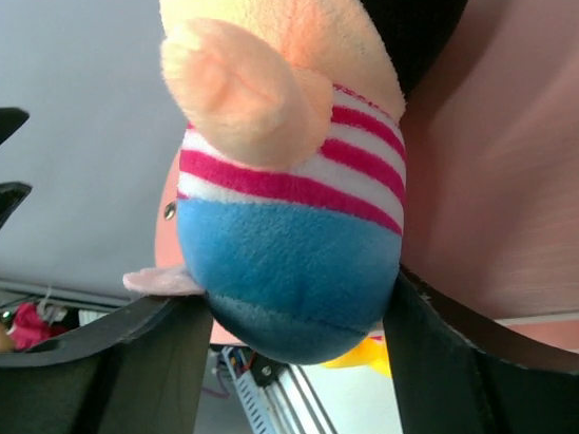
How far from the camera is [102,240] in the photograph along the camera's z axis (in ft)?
2.788

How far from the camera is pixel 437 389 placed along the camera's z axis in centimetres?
8.4

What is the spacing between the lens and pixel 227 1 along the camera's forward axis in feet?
0.345

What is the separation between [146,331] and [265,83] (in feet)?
0.187

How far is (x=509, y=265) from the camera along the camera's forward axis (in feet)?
0.400

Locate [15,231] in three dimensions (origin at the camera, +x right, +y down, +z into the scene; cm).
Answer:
(-49.4, 2.6, 76.3)

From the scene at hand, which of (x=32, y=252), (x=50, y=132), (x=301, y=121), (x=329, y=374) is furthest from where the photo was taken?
(x=32, y=252)

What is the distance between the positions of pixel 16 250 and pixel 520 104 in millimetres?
882

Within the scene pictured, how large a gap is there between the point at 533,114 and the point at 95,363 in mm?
137

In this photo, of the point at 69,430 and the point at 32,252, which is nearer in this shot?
the point at 69,430

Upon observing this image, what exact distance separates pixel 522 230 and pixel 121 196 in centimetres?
79.5

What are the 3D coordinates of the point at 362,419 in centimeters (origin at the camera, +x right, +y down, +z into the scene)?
(9.4, 26.1, 53.0)

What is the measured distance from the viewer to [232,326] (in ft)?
0.361

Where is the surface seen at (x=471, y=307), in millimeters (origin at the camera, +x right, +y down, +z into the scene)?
(57, 28, 127)

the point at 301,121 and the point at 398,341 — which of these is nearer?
the point at 301,121

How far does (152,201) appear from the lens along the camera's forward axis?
84.5cm

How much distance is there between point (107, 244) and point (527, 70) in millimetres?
862

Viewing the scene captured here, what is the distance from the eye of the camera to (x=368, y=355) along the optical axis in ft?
0.881

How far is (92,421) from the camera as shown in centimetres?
6.5

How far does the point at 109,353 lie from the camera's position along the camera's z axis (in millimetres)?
72

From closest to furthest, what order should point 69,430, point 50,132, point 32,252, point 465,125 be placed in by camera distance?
1. point 69,430
2. point 465,125
3. point 50,132
4. point 32,252

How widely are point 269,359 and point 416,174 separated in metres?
0.563

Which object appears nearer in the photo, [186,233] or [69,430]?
[69,430]
